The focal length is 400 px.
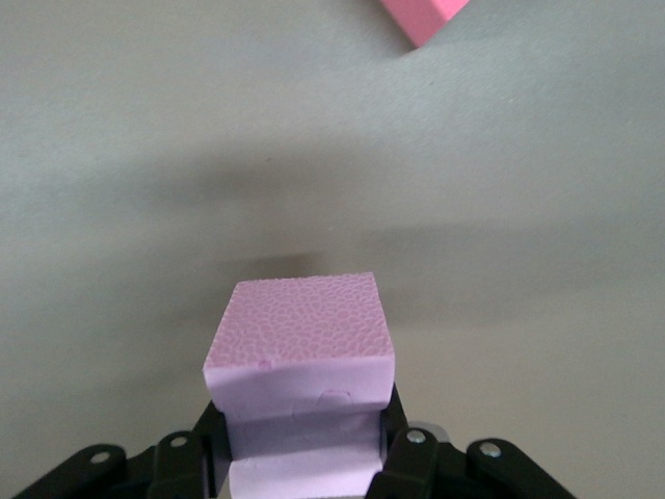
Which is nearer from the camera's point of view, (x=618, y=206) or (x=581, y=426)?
(x=618, y=206)

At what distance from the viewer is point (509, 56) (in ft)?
0.720

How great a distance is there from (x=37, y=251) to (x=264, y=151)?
0.161 metres

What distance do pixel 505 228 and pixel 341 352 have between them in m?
0.170

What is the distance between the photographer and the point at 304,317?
5.61 inches

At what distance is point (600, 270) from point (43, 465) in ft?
1.394

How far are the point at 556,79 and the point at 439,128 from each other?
6.9 centimetres

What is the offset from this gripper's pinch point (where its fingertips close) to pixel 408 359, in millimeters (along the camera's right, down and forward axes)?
(62, 15, 113)

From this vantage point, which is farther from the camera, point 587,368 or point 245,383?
point 587,368

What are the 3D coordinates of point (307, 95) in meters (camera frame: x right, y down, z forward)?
(-0.016, -0.088, 0.226)

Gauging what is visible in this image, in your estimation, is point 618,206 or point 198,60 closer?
point 198,60

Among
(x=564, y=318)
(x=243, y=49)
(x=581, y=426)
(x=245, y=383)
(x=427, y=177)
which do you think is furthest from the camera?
(x=581, y=426)

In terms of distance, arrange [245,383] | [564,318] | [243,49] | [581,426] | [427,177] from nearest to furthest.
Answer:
[245,383], [243,49], [427,177], [564,318], [581,426]

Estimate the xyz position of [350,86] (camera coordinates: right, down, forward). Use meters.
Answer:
(0.009, -0.092, 0.225)

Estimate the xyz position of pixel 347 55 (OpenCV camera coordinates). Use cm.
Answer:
(0.7, -10.7, 22.0)

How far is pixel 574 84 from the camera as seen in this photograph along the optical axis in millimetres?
224

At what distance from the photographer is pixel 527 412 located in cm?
29.0

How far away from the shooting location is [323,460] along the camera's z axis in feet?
0.449

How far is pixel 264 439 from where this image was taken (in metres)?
0.132

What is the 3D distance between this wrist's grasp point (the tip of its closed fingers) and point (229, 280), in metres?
0.120

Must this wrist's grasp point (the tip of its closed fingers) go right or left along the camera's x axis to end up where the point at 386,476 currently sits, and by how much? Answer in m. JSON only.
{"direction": "right", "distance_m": 0.022}

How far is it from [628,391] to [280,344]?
0.284m

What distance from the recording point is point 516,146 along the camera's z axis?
9.22 inches

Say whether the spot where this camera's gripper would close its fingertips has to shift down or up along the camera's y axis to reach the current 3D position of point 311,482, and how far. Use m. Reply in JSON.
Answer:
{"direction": "down", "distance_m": 0.022}

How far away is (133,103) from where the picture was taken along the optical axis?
0.227 metres

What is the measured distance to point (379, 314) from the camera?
14.3cm

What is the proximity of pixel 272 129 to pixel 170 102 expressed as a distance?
0.194 feet
